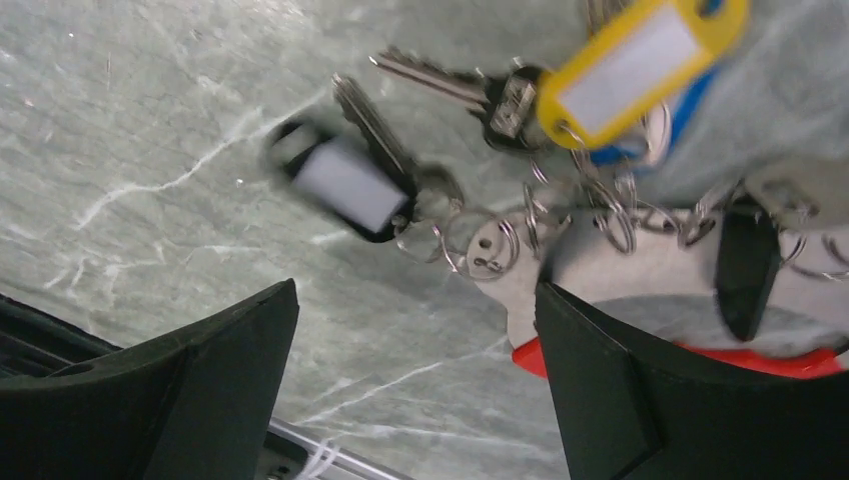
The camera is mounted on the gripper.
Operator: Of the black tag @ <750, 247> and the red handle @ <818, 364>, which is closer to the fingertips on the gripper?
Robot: The black tag
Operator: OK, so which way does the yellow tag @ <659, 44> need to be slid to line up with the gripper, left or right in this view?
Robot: Left
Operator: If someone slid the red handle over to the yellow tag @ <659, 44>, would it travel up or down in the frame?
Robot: Up
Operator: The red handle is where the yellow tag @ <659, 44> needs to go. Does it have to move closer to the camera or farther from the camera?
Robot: Farther
